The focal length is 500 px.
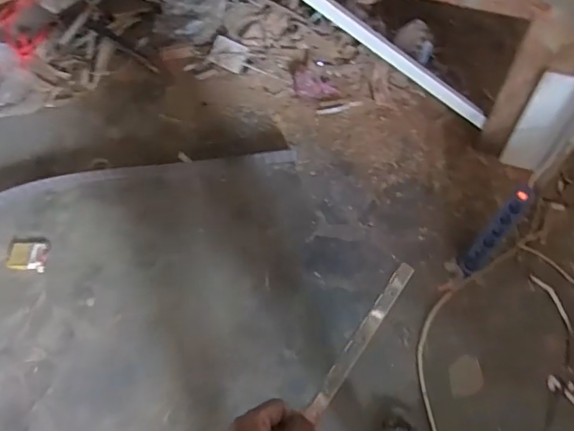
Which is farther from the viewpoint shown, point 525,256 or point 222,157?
point 222,157

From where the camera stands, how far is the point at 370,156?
1729 mm

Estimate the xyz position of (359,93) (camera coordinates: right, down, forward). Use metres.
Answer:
(0.272, -0.455, 1.799)

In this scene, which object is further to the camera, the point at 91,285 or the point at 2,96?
the point at 2,96

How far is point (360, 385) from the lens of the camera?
141.6cm

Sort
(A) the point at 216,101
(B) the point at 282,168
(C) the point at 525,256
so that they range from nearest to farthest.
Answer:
(C) the point at 525,256 → (B) the point at 282,168 → (A) the point at 216,101

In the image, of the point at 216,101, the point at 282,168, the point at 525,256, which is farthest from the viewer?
the point at 216,101

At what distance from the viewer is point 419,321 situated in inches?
55.82

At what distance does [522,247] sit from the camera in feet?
4.988

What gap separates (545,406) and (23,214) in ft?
5.419

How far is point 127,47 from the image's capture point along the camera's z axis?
6.539ft

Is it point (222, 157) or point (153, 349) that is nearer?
point (153, 349)

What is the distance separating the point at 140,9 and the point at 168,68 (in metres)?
0.290

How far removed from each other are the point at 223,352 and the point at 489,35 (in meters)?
1.572

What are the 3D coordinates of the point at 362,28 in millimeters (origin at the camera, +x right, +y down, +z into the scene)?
(235, -581, 1492)

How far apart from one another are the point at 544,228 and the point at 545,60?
553 millimetres

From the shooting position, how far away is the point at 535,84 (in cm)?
131.9

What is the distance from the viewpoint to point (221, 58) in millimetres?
1937

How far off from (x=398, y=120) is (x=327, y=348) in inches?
32.12

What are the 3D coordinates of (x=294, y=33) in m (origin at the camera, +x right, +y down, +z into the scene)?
(0.035, -0.689, 1.849)

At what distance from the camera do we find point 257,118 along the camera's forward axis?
180.3 centimetres

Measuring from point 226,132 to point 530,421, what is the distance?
1.294 m

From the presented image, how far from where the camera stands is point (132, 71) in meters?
1.958
